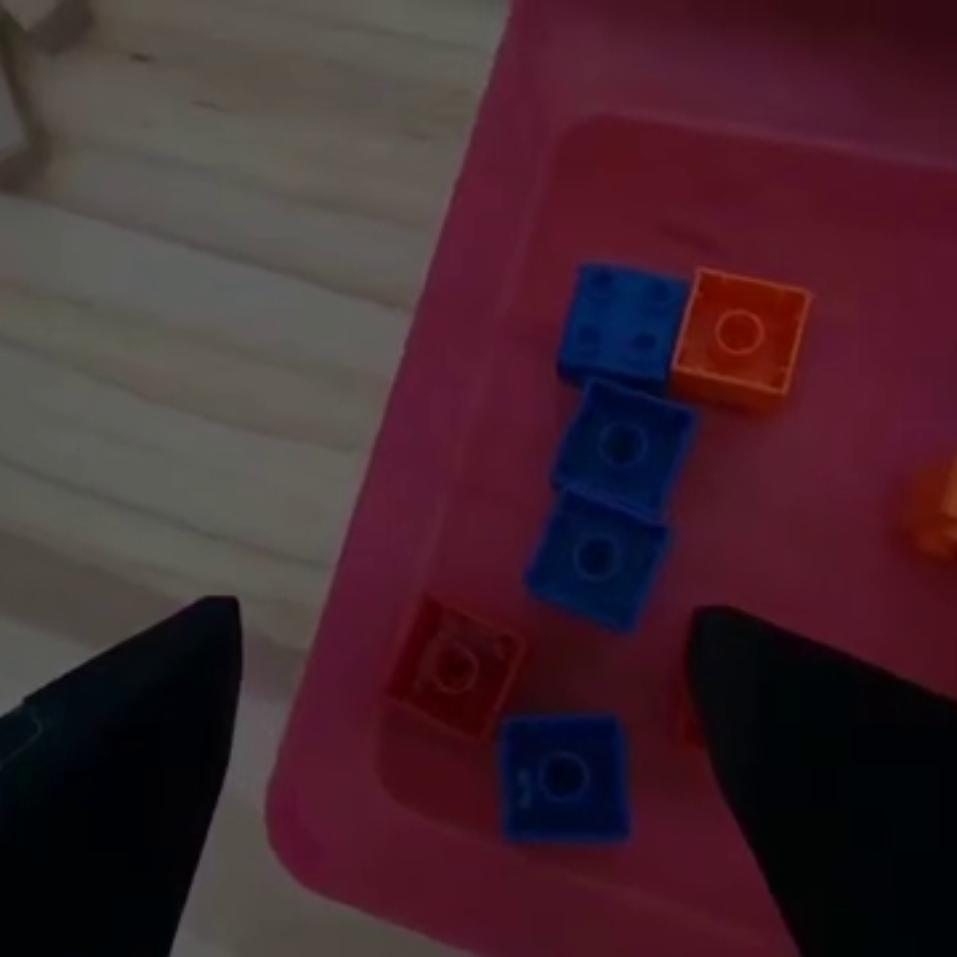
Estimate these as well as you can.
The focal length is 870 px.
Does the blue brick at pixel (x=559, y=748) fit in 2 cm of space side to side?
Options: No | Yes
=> No
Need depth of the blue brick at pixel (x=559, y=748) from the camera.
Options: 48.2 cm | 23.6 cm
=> 23.6 cm
